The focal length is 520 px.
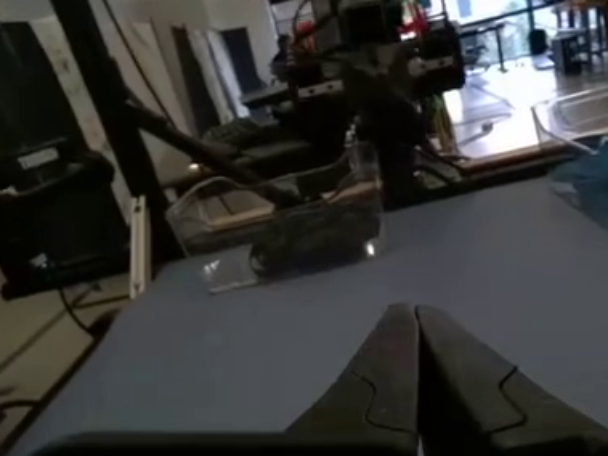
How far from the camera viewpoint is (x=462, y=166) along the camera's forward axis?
768 millimetres

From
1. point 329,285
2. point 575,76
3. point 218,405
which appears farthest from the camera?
point 575,76

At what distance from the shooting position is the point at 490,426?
58 mm

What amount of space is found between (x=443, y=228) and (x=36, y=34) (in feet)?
10.388

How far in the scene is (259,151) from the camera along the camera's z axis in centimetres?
114.1

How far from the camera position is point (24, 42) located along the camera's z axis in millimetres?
2970

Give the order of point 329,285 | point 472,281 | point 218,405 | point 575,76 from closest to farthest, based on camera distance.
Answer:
point 218,405, point 472,281, point 329,285, point 575,76

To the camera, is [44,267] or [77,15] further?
[44,267]

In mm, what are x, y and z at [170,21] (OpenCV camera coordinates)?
(-1063, -1673, 4423)

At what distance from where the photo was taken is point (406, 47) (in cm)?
54.4

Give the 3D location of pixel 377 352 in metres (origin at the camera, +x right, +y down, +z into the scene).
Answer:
(0.012, 0.019, 0.080)

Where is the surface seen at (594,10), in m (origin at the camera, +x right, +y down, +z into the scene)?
(2.453, -1.842, 4.165)

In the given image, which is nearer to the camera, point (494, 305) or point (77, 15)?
point (494, 305)

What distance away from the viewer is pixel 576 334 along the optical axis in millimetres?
364

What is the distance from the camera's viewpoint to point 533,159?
72.2cm

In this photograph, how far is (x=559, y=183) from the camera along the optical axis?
0.623 meters

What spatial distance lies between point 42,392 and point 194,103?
12.651 feet

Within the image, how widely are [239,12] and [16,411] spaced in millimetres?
4436

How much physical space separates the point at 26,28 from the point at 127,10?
1.504 meters

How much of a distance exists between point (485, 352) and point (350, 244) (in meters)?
0.529

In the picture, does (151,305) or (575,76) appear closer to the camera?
(151,305)

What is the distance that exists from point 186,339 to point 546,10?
4.775m

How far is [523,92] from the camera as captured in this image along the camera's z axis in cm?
422.7
